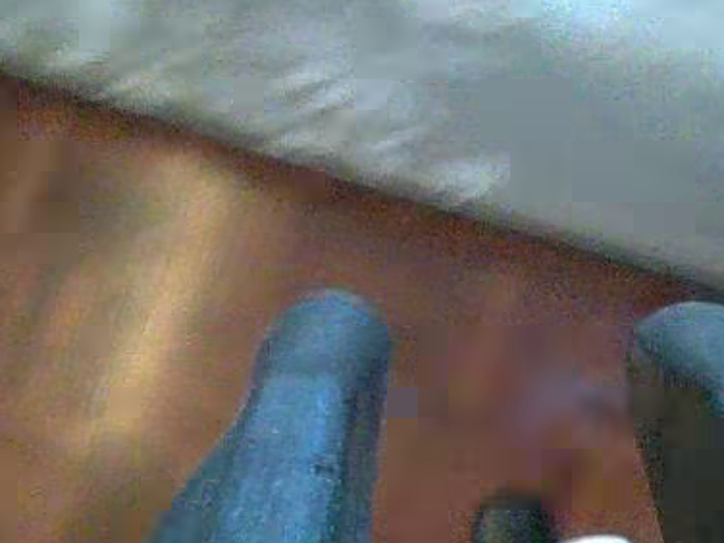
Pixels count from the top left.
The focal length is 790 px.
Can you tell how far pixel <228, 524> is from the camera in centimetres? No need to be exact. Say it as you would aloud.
Six centimetres.
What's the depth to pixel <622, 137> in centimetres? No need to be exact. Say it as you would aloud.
Twenty-nine centimetres.
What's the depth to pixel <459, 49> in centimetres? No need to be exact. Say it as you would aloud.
Twenty-seven centimetres.
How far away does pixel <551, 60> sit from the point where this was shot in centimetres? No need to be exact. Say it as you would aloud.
Twenty-six centimetres.
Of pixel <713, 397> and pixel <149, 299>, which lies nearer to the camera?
Pixel <713, 397>.
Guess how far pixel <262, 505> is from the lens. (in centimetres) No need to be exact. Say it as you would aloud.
Six centimetres.
